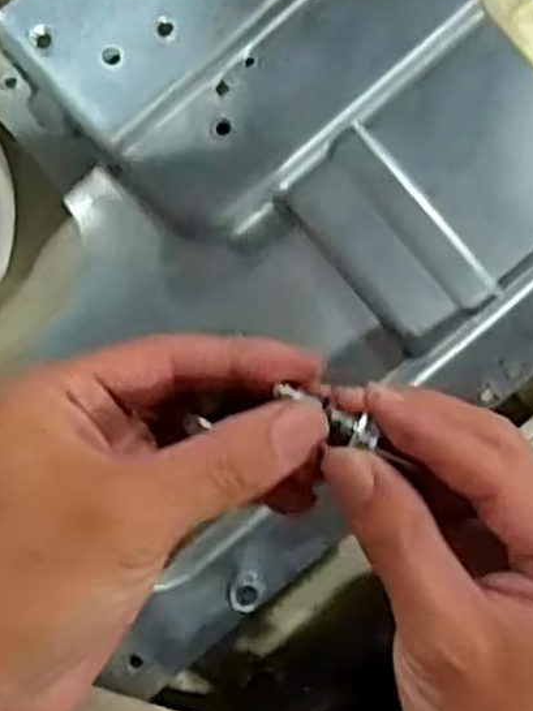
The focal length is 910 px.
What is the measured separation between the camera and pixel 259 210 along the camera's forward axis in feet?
1.24

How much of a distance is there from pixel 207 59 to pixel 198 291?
9.8 cm

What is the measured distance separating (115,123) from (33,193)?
6.6 cm

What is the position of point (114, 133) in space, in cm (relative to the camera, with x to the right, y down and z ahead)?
(-6.4, -9.3, 37.5)

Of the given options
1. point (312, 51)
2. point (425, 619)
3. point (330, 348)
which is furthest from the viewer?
point (330, 348)

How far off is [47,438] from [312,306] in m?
0.17

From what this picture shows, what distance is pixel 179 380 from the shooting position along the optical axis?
0.814ft

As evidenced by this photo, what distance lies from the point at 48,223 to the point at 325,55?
154mm

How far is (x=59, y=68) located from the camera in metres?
0.37

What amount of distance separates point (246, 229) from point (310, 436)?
16.4 centimetres

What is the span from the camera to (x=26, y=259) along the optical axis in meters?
0.42

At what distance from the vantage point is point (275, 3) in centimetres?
36.0

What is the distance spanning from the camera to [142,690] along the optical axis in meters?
0.41

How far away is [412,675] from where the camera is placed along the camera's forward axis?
0.803ft

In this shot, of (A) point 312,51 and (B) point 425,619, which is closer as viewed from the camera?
(B) point 425,619

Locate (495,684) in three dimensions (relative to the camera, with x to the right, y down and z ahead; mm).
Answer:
(57, 81, 232)

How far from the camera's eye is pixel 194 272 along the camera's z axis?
1.287 ft

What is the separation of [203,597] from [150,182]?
0.18 m

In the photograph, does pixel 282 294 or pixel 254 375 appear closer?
pixel 254 375

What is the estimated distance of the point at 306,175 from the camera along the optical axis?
370 millimetres

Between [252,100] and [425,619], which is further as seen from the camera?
[252,100]

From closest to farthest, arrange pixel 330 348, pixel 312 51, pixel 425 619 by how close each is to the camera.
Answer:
pixel 425 619 < pixel 312 51 < pixel 330 348

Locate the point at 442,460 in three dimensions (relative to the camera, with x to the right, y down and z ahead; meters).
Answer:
(0.046, 0.027, 0.238)
